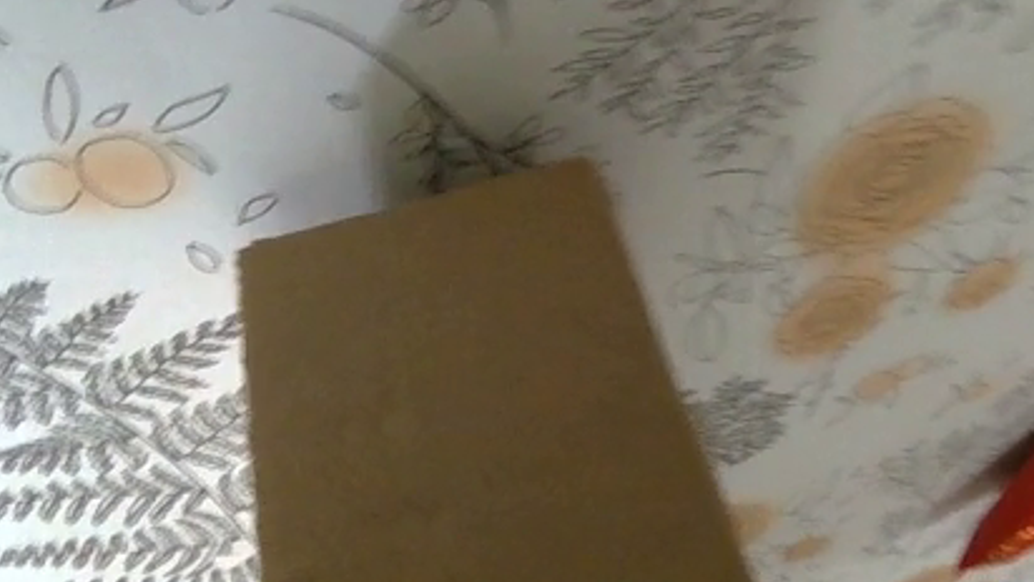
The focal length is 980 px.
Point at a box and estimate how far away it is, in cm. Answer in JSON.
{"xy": [498, 520], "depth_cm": 9.8}
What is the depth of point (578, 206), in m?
0.122
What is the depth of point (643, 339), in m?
0.109
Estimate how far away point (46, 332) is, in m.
0.144
